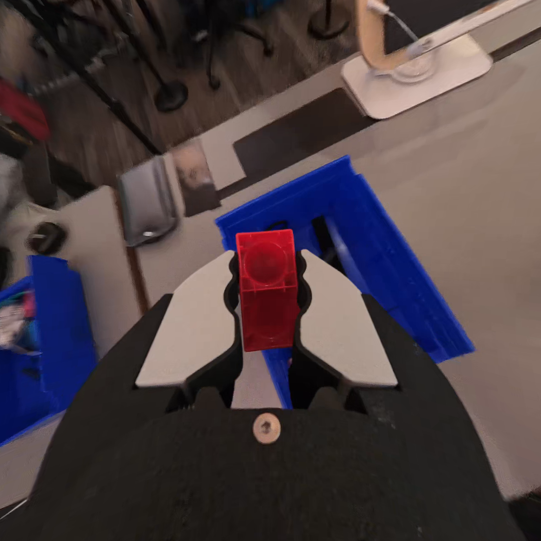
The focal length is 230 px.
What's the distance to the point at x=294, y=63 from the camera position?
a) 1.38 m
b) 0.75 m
a

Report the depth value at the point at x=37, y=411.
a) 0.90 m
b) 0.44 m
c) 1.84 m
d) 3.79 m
b

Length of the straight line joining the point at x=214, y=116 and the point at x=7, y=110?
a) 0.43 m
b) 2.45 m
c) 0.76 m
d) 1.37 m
d

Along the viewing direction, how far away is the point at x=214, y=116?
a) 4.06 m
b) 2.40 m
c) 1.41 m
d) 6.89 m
c

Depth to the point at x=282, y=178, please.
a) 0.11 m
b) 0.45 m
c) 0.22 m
b

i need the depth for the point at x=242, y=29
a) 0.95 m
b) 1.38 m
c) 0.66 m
b

